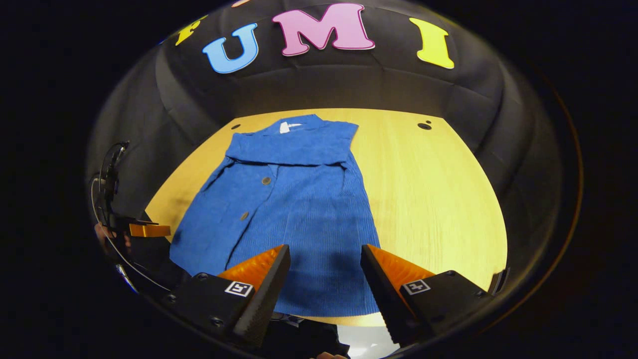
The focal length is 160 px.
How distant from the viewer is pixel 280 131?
546 millimetres

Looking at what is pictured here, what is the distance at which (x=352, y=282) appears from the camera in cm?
17.7

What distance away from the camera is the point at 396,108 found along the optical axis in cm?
55.9

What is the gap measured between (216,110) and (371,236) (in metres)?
1.081

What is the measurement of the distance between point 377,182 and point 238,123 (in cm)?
79.5

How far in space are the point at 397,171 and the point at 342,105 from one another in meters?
0.470

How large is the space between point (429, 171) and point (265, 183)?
381 millimetres

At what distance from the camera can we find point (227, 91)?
616 mm

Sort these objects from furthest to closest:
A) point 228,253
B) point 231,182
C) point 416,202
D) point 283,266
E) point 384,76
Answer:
point 384,76 → point 231,182 → point 416,202 → point 228,253 → point 283,266

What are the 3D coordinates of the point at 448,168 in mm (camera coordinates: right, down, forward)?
(325, -44, 309)

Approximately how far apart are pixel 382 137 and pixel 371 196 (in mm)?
250

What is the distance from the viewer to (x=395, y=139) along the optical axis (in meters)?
0.420

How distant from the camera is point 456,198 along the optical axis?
247 mm

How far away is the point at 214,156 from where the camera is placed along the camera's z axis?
51.2cm

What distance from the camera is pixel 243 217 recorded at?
27.5cm

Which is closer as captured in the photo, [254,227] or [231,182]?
[254,227]

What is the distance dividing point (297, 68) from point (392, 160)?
55.3cm

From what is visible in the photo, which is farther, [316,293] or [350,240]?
[350,240]

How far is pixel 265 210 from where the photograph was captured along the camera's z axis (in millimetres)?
286

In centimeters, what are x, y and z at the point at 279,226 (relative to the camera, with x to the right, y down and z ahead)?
(-7.0, 8.3, 26.0)

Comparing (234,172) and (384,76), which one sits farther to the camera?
(384,76)

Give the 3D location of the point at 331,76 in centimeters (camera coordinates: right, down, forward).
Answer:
(4.3, -48.1, 49.6)

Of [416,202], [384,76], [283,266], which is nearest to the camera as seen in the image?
[283,266]
